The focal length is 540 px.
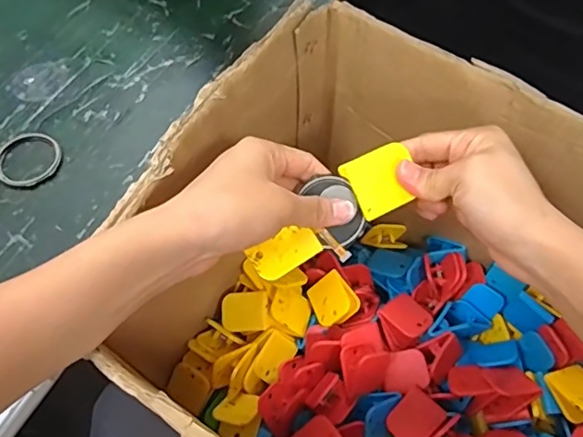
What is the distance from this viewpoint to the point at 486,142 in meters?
0.313

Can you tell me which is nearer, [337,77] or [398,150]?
[398,150]

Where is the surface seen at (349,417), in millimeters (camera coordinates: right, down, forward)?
(49, 168, 457)

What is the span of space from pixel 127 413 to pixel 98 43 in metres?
0.355

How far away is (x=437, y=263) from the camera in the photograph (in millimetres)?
532

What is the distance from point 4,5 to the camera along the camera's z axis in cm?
50.1

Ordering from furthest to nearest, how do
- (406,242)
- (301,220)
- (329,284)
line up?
(406,242)
(329,284)
(301,220)

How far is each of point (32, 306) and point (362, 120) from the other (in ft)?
1.030

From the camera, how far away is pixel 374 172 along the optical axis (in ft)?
1.105

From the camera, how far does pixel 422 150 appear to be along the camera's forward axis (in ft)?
1.125

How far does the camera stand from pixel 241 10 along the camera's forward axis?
48.9cm

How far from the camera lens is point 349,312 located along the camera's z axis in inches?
19.26

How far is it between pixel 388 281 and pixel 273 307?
0.389ft

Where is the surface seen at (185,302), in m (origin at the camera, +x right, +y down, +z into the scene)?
(-0.087, 0.070, 0.450)

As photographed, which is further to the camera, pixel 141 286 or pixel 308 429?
pixel 308 429

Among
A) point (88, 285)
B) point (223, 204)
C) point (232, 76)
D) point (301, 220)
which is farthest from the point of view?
point (232, 76)

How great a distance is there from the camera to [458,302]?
0.508 metres

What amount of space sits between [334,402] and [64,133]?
312mm

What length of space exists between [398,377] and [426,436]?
5.1 centimetres

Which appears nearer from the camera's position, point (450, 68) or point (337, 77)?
point (450, 68)

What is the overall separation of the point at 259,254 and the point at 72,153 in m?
0.175

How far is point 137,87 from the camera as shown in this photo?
443 millimetres

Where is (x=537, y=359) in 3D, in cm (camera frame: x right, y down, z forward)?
(21.6, 12.4, 47.2)
